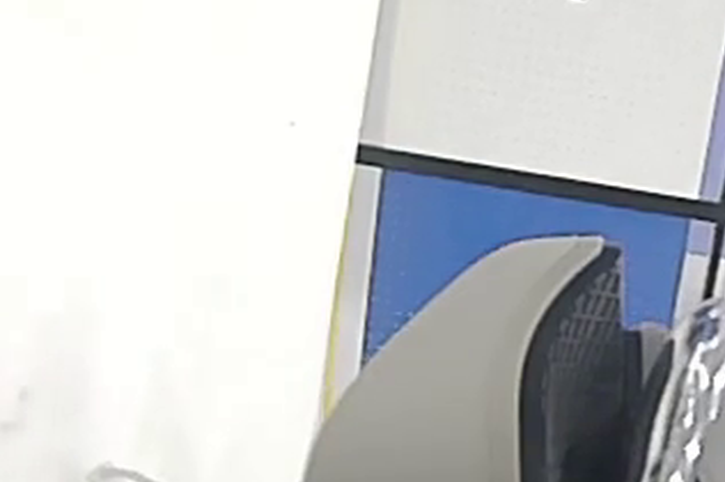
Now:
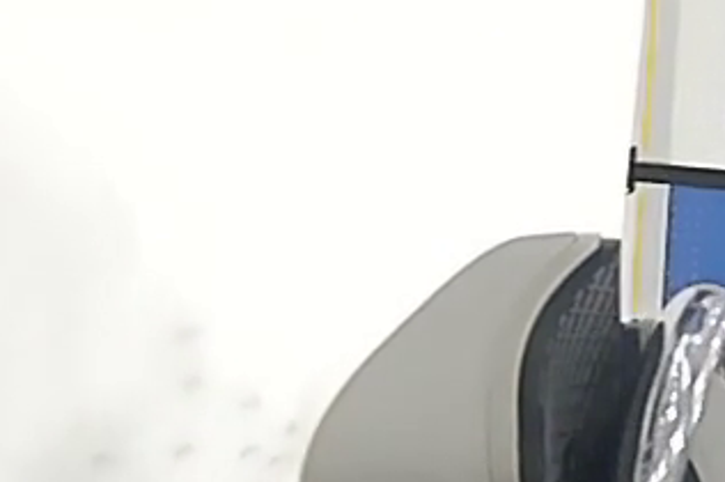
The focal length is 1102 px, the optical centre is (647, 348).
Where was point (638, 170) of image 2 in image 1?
[360, 153]
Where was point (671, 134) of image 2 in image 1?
[388, 118]
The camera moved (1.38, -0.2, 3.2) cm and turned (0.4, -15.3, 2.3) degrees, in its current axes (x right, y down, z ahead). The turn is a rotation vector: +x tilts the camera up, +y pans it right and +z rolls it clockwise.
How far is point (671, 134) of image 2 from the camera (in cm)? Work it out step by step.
In image 1: (388, 118)
Lens distortion: small
Without the rotation = (388, 118) rotated by (-0.4, 15.3, -2.3) degrees = (678, 137)
Disparity in x = 678 − 671 = 7 px, too small to triangulate
Estimated depth ≈ 316.8 cm
